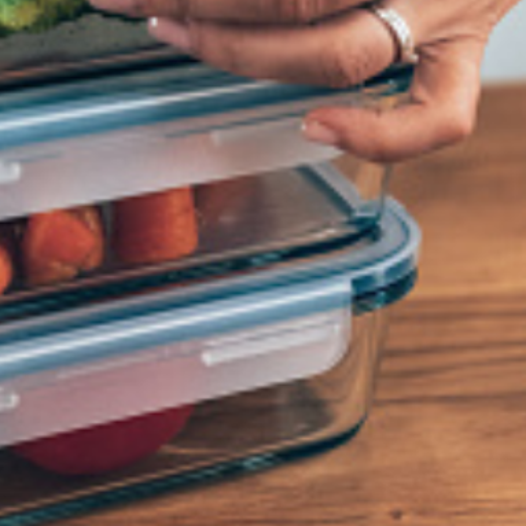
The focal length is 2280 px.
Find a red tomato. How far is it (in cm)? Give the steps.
Pixel: (106, 442)
Opposite edges: (25, 460), (186, 423)
Apparent span = √((186 - 25)² + (460 - 423)²) = 165 px
Actual span ≈ 4.6 cm
Depth = focal length × actual span / apparent span = 2280 × 4.6 / 165 = 63.6 cm
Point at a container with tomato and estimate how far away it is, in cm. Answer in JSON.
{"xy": [2, 396], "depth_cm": 61.9}
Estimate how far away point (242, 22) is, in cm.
61.3
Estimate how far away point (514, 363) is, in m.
0.70
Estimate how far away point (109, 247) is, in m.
0.64
